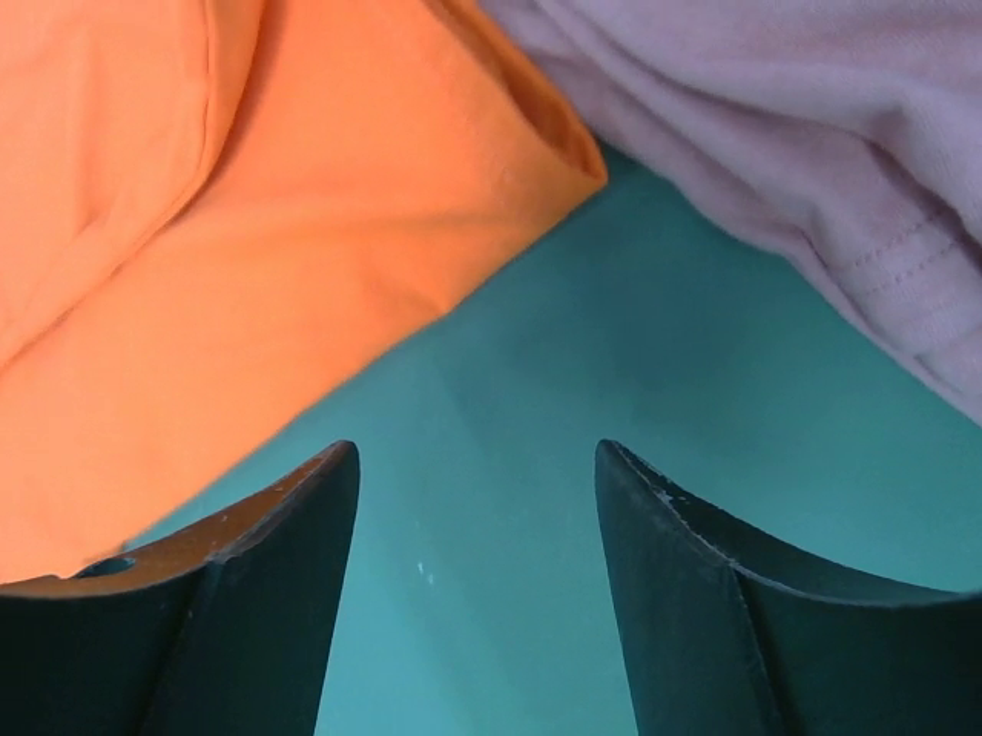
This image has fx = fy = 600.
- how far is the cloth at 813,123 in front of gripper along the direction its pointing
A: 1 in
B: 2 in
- A: 1 in
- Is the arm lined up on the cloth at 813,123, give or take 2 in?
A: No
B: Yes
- A: No
